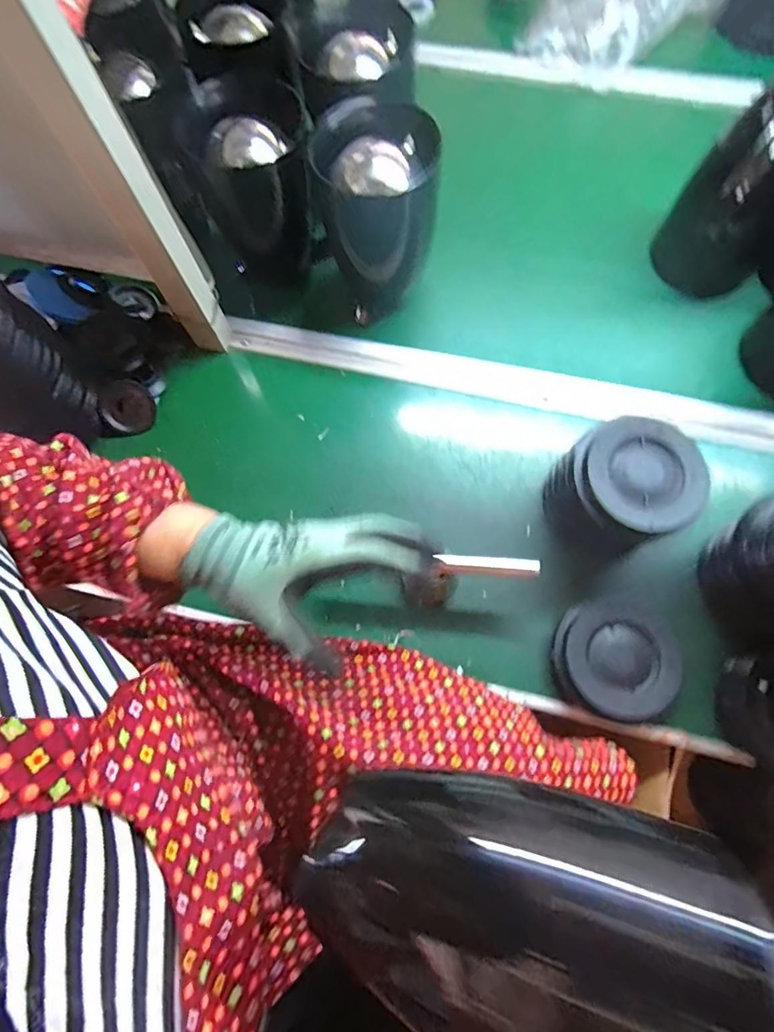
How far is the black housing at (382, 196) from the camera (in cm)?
57.1
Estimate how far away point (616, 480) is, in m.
0.450
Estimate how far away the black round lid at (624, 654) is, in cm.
49.5
